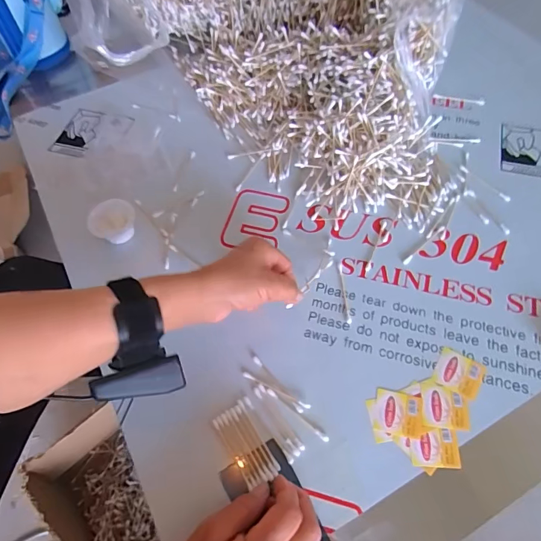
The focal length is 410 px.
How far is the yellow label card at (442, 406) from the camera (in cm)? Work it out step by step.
Edge pixels: (440, 385), (440, 428)
Actual size: about 4.1 cm
Size in pixels = 428 - 385 = 43 px
Distance from the camera = focal length * actual size / size in pixels = 410 * 4.1 / 43 = 39.1 cm
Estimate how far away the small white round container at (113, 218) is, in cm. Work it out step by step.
Edge pixels: (87, 220), (134, 220)
Actual size: about 5.7 cm
Size in pixels = 134 - 87 = 47 px
Distance from the camera = focal length * actual size / size in pixels = 410 * 5.7 / 47 = 49.7 cm
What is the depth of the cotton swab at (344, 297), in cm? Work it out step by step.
Edge pixels: (338, 262), (349, 324)
Actual size: about 7.0 cm
Size in pixels = sqrt((349 - 338)^2 + (324 - 262)^2) = 63 px
Distance from the camera = focal length * actual size / size in pixels = 410 * 7.0 / 63 = 45.6 cm
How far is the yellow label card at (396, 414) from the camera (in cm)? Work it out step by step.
Edge pixels: (390, 390), (390, 441)
Actual size: about 4.8 cm
Size in pixels = 441 - 390 = 51 px
Distance from the camera = focal length * actual size / size in pixels = 410 * 4.8 / 51 = 38.6 cm
